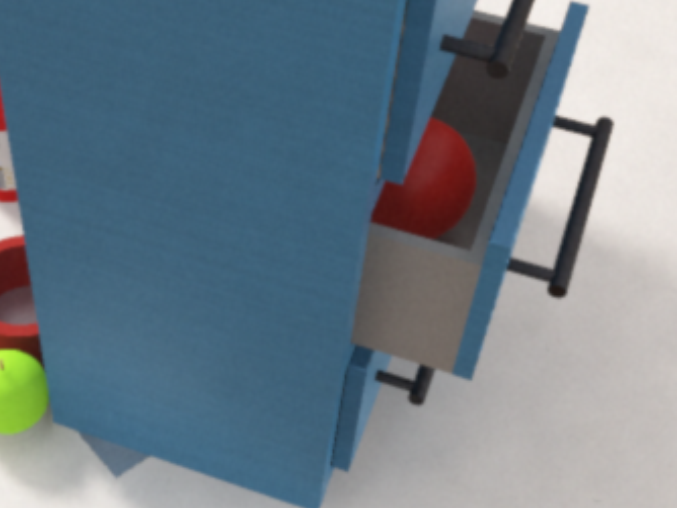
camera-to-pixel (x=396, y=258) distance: 0.69 metres
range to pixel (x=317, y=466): 0.82 metres
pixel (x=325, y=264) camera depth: 0.67 metres
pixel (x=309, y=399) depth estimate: 0.76 metres
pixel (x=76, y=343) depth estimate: 0.80 metres
